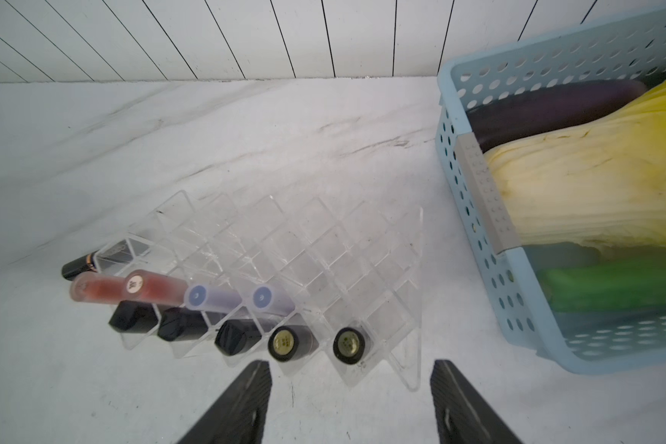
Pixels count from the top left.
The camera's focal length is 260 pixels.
**Question:** alignment move for the organizer seen at x=635, y=46?
a: right 24 centimetres, down 12 centimetres b: right 24 centimetres, up 12 centimetres c: left 24 centimetres, up 12 centimetres d: left 24 centimetres, down 12 centimetres
**Answer:** b: right 24 centimetres, up 12 centimetres

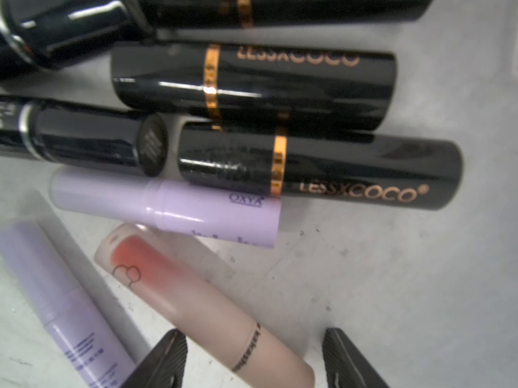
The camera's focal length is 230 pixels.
**Question:** alignment move for the peach tube seen at x=204, y=314? (in centimetres) Roughly is fine.
**Answer:** Left 2 centimetres, up 2 centimetres

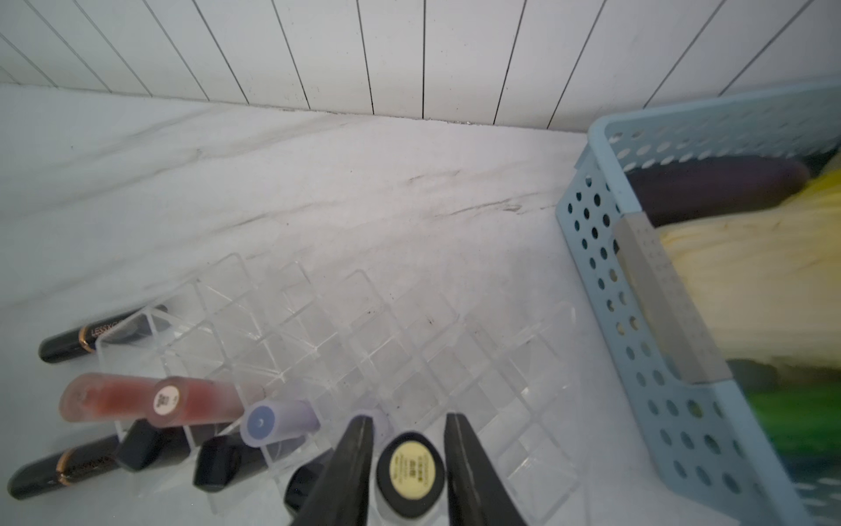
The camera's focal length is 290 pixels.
**Question:** alignment move for the organizer seen at x=716, y=461?
a: right 15 centimetres, down 5 centimetres b: left 15 centimetres, up 5 centimetres c: right 15 centimetres, up 5 centimetres d: left 15 centimetres, down 5 centimetres
**Answer:** a: right 15 centimetres, down 5 centimetres

